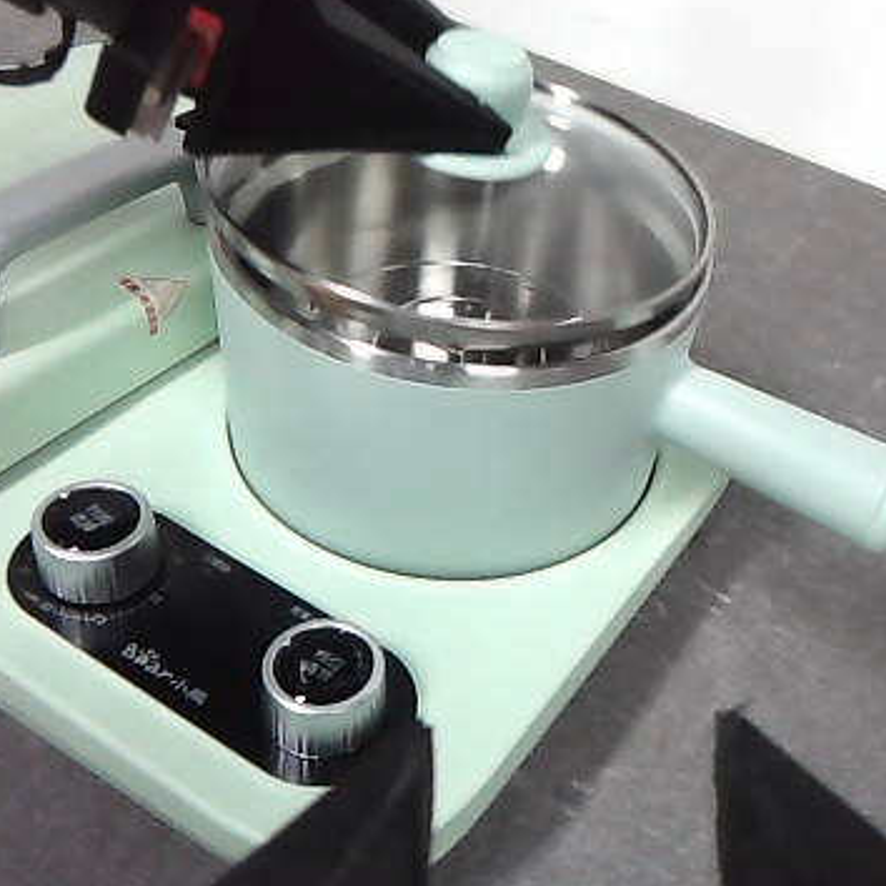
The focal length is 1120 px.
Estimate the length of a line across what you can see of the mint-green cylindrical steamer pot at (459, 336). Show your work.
Actual span ≈ 15.2 cm
Edge pixels: (547, 89), (578, 551)
Span in the image = sqrt((578 - 547)^2 + (551 - 89)^2) = 463 px
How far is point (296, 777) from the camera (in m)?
0.30
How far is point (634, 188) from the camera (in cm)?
37.6
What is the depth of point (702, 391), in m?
0.35
